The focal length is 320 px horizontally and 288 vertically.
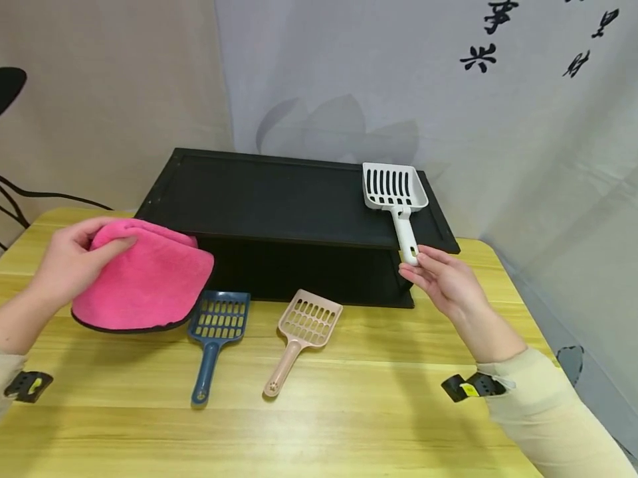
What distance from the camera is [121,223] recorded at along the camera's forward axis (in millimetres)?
338

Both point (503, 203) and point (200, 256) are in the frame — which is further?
point (503, 203)

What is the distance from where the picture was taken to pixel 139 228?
0.347m

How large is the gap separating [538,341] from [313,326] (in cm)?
41.3

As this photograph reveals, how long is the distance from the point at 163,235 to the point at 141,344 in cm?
22.1

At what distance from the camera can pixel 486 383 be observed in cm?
33.2

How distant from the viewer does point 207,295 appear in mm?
542

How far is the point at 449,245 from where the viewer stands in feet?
1.557

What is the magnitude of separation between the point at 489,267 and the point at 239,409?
1.874 feet

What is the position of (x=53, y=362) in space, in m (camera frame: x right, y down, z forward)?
(-0.370, 0.191, 0.437)

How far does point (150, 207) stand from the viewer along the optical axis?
1.445ft

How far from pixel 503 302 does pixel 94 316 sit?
0.659 meters

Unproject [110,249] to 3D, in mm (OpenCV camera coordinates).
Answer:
(-220, 12, 332)

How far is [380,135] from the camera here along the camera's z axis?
557 mm

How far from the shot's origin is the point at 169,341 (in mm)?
485

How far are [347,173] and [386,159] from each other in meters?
0.077

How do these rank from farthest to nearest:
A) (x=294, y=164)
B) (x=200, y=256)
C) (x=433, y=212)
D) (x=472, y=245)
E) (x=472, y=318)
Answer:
(x=472, y=245) → (x=294, y=164) → (x=433, y=212) → (x=200, y=256) → (x=472, y=318)

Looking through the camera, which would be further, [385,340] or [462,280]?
[385,340]

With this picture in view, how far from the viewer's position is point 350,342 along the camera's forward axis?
0.529 metres

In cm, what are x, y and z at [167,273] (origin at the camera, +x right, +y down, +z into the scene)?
(-19.4, 4.8, 40.2)

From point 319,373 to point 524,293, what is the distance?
1.662ft

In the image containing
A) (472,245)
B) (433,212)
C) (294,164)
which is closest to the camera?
(433,212)

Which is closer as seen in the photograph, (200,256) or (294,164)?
(200,256)
